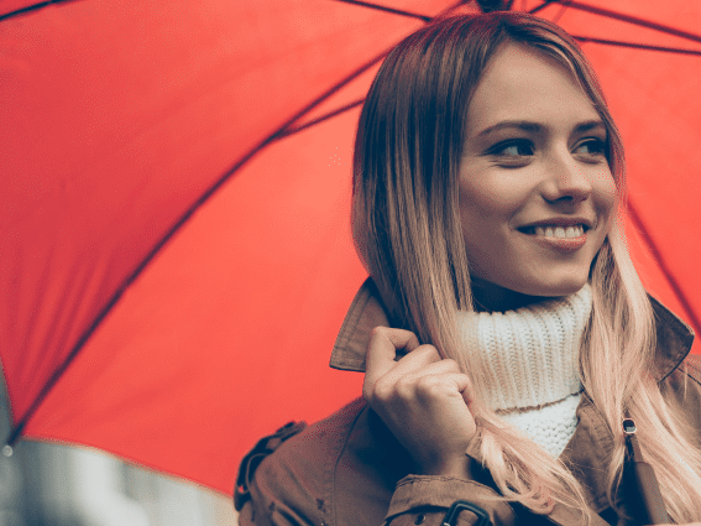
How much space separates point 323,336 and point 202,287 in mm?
319

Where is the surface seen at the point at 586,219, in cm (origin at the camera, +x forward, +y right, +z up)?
(192, 41, 8)

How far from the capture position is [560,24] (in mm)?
2539

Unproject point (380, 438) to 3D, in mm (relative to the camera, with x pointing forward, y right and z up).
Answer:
(1922, 52, -309)

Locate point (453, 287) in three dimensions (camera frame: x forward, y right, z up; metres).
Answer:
(1.96, 0.18, -0.04)

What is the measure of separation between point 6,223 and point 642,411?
144 cm

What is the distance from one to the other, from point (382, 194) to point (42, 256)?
34.2 inches

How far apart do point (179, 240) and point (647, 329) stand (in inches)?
45.7

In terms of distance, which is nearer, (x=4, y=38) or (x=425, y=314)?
(x=425, y=314)

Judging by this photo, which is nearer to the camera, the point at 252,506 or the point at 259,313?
the point at 252,506

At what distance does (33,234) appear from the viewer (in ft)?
8.15

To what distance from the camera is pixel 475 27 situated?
204 cm

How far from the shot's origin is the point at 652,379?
6.25 ft

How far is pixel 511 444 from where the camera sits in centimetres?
177

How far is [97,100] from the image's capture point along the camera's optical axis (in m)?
2.46

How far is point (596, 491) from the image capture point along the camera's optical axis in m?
1.76

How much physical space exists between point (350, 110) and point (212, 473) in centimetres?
95

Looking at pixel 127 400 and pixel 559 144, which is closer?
pixel 559 144

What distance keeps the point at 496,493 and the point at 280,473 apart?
1.57 ft

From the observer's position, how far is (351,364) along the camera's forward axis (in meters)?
1.97

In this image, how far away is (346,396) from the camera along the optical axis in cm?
277
